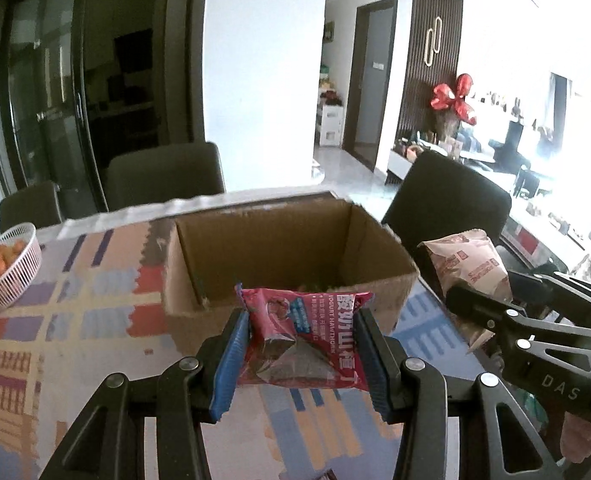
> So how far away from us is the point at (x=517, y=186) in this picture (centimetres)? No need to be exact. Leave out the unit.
258
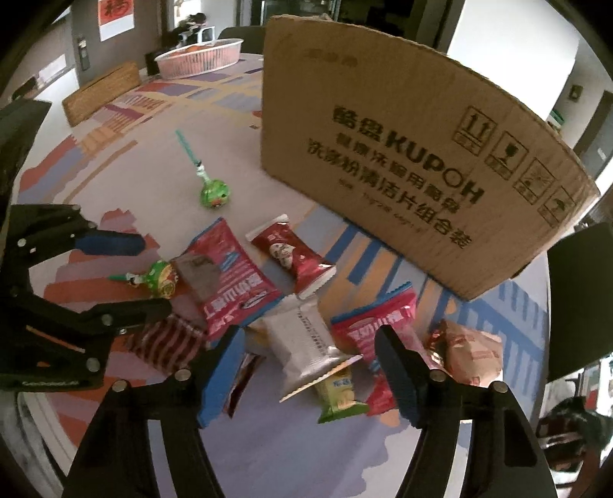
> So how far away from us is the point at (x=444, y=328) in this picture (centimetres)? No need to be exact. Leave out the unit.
15
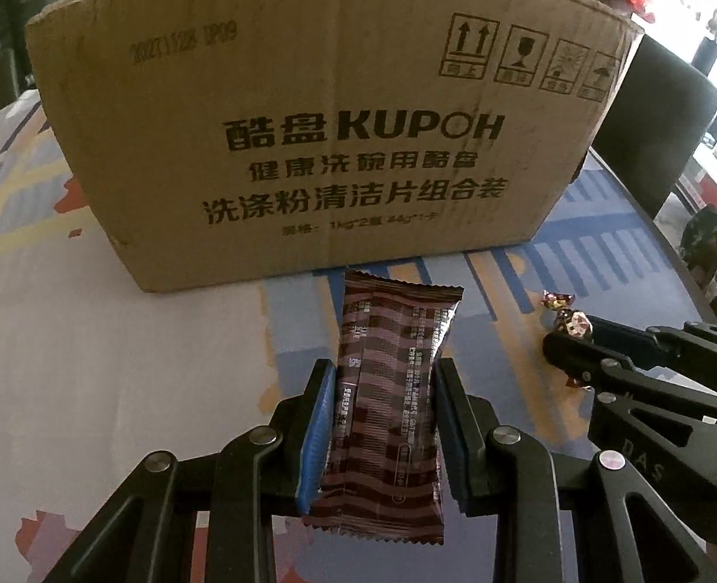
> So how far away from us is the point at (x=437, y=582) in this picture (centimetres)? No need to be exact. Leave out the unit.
11
